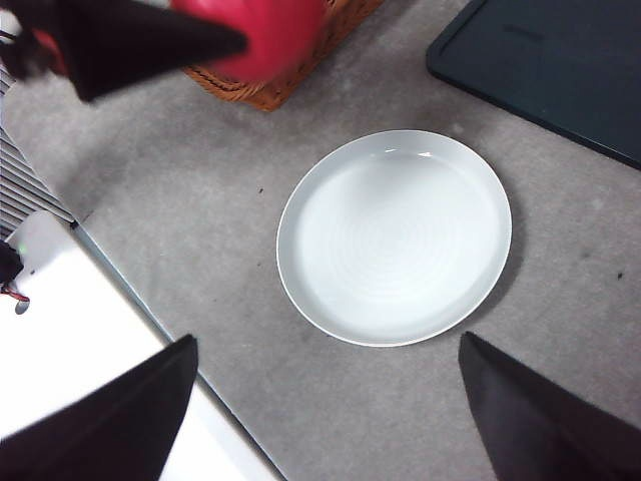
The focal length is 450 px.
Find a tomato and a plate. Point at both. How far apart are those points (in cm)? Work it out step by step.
Tomato: pixel (262, 34), depth ≈ 23.1 cm
Plate: pixel (393, 235), depth ≈ 36.6 cm
Difference in the image plane ≈ 13.3 cm
Depth difference = 36.6 - 23.1 = 13.5 cm
Total distance = √(difference in the image plane² + depth difference²) = √(13.3² + 13.5²) = 19.0 cm
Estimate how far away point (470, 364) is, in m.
0.113
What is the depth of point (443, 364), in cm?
31.8
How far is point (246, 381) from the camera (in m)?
0.362
